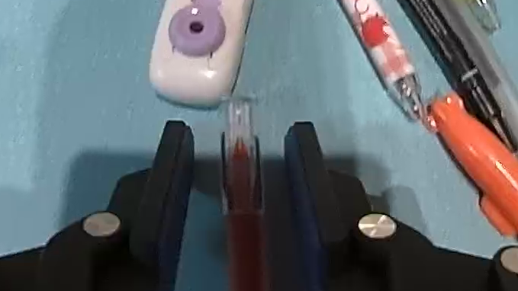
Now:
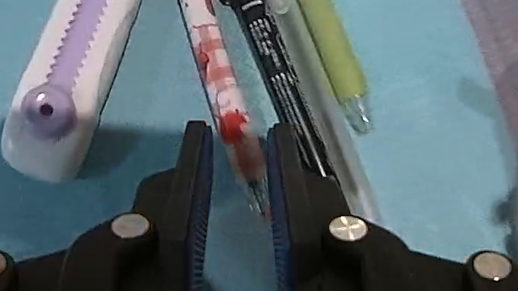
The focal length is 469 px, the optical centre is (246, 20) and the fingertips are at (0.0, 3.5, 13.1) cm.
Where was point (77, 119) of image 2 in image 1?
[228, 33]
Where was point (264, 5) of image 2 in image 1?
out of view
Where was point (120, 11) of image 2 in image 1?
out of view
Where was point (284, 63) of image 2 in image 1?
out of view
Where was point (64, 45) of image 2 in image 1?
out of view
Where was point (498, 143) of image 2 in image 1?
out of view
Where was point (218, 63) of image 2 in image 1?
out of view
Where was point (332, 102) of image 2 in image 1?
[460, 3]
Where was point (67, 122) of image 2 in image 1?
[219, 35]
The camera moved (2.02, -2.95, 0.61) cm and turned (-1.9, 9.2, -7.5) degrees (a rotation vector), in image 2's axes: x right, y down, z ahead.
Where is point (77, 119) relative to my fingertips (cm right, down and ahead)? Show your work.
Match in image 1: (228, 33)
Lens distortion: large, but it mostly cancels out here
Without the rotation = (228, 33) rotated by (1.9, -9.2, 7.5) degrees = (151, 10)
Parallax in y = 10 - 119 = -109 px
Pixels from centre = 10 - 20 = -10 px
Depth = (focal length * move down - pixels from centre * move ahead) / parallax = (469 * (-2.95) - (-10) * 0.61) / (-109) = (-1383.55 - (-6.1)) / (-109) = -1377.45 / (-109) = 12.6 cm
Right of the camera ≈ -4.8 cm
Down from the camera ≈ 2.9 cm
Offset = (right, down, depth) - fingertips = (-4.8, 2.9, 12.6) - (0.0, 3.5, 13.1) = (-4.8, -0.6, -0.5) cm
Between the fingers? maybe
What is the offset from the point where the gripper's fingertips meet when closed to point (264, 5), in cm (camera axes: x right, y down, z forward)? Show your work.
Match in image 1: out of view, so can't triangulate
Estimated depth ≈ 15.6 cm
Right of the camera = (x - centre x) * depth / focal length = (264 - 246) * 15.6 / 469 = 0.6 cm
Down from the camera = (y - centre y) * depth / focal length = (5 - 20) * 15.6 / 469 = -0.5 cm
Offset = (right, down, depth) - fingertips = (0.6, -0.5, 15.6) - (0.0, 3.5, 13.1) = (0.6, -4.0, 2.5) cm
Between the fingers? no
